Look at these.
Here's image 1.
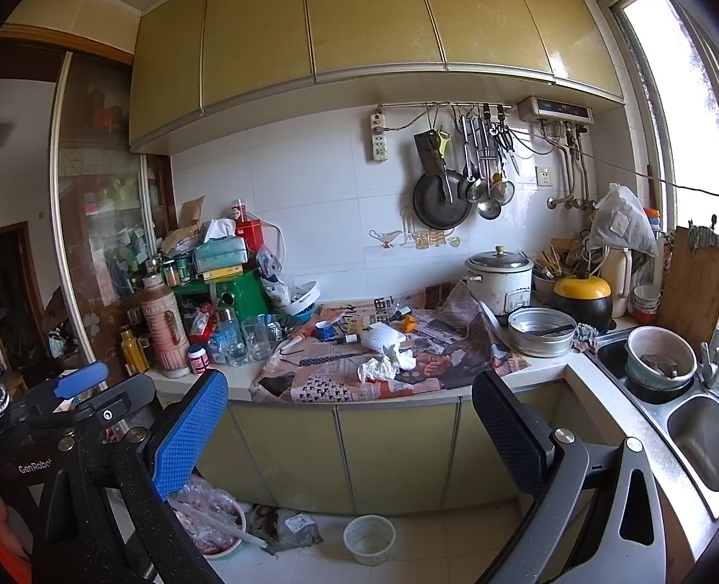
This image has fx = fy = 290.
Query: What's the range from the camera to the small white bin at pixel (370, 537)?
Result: 78.5 centimetres
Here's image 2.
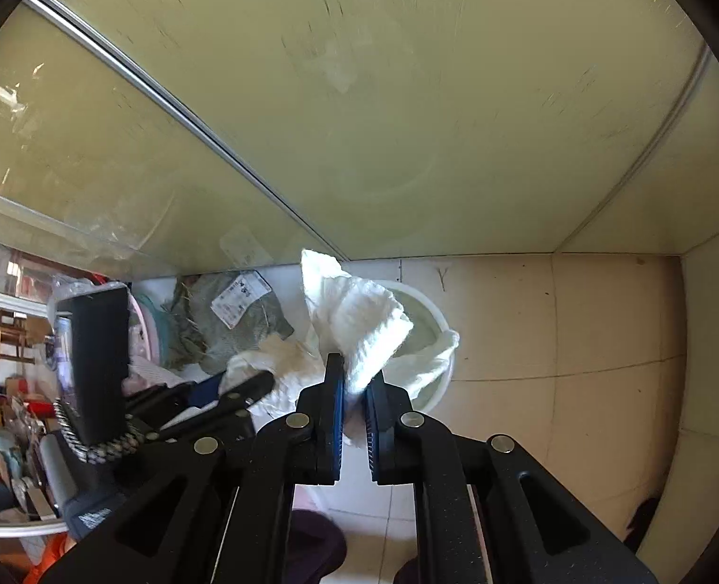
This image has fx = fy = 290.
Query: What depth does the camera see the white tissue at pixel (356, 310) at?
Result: 12.6 centimetres
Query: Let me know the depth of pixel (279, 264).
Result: 47.5 centimetres
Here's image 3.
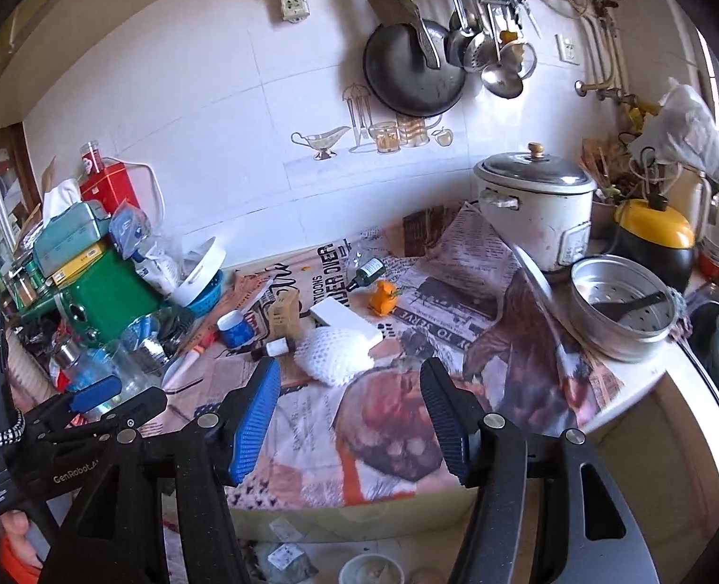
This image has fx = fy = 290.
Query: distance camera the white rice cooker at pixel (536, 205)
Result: 38.4 centimetres
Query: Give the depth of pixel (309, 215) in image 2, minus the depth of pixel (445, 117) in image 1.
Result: -63.2 centimetres
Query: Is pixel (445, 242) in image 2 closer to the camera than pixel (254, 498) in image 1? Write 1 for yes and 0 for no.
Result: 1
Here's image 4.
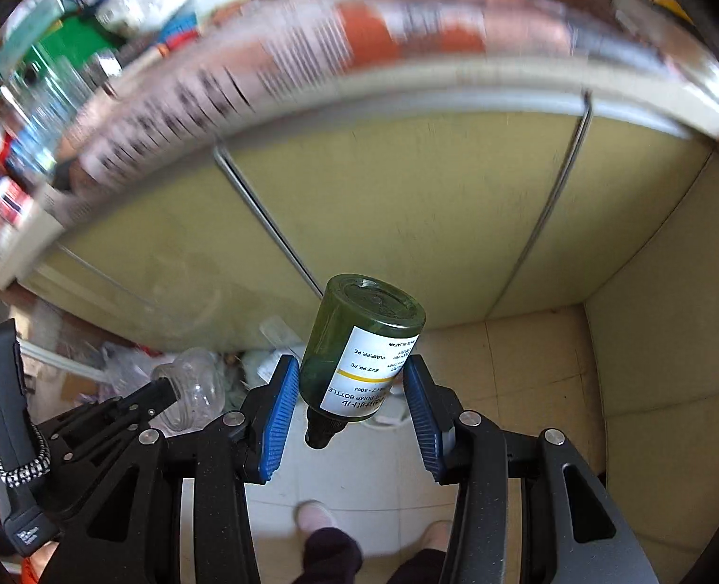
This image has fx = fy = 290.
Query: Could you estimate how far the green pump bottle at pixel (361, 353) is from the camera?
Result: 9.9 centimetres
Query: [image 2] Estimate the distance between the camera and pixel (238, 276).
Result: 51.1 centimetres
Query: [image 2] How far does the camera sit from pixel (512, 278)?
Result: 42.0 centimetres
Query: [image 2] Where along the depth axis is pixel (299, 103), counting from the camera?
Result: 13.3 centimetres
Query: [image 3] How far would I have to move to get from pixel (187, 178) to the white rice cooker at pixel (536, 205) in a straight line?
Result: 70.7 centimetres
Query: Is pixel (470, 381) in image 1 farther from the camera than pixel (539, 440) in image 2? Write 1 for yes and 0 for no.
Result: 1
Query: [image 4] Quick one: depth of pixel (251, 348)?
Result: 75.2 centimetres
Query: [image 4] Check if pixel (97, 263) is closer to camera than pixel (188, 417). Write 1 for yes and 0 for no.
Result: 0
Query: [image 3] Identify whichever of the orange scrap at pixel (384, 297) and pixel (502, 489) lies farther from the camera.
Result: The orange scrap at pixel (384, 297)
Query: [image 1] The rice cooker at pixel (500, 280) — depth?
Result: 82.2 centimetres
